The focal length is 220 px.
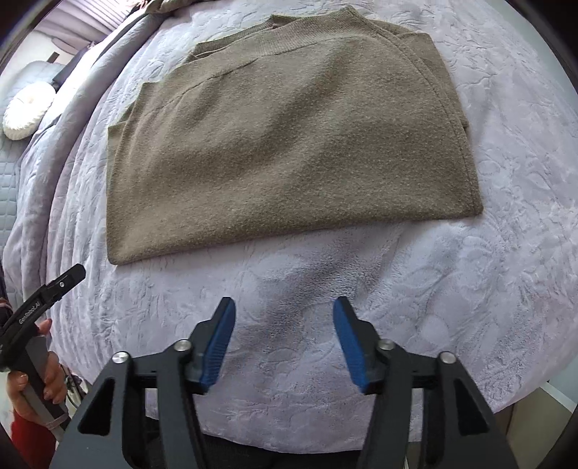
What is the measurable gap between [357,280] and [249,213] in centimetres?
8.9

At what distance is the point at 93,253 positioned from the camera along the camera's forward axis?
25.9 cm

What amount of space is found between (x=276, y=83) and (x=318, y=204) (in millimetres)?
119

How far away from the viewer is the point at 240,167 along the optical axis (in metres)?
0.17

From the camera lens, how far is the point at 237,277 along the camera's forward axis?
17.1cm

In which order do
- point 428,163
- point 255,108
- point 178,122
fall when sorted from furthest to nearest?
point 178,122
point 255,108
point 428,163

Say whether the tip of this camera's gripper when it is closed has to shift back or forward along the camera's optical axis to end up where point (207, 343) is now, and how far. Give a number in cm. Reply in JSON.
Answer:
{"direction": "back", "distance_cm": 5.3}

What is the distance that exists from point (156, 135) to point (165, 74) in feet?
0.48

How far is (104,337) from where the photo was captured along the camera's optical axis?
24.1cm

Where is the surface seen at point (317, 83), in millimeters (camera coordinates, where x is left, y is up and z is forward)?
(-27, 131, 143)

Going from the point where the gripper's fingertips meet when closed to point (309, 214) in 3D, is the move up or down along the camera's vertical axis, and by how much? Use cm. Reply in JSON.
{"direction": "up", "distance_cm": 5.6}

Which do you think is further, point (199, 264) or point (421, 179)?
point (199, 264)

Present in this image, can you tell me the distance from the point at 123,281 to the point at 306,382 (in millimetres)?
250

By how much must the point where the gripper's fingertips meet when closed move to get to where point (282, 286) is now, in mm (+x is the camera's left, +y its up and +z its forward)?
(2, 7, 29)

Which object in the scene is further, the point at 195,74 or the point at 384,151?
the point at 195,74

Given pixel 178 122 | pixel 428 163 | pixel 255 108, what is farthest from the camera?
pixel 178 122

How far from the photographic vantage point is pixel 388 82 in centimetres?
13.2

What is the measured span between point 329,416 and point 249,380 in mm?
72

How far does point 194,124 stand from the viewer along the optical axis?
185mm

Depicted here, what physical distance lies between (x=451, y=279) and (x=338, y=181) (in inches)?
4.35

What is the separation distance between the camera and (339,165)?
0.454ft

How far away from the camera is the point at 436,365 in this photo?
59 millimetres

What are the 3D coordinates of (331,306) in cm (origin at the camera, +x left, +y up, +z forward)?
(-3.4, -4.4, 14.9)

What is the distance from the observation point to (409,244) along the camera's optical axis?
14.0 cm

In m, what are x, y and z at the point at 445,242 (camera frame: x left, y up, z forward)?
(-0.119, 0.001, 0.130)

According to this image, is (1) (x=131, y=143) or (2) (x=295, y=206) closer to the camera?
(2) (x=295, y=206)

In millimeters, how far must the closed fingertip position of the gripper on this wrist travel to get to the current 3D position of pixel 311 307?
30
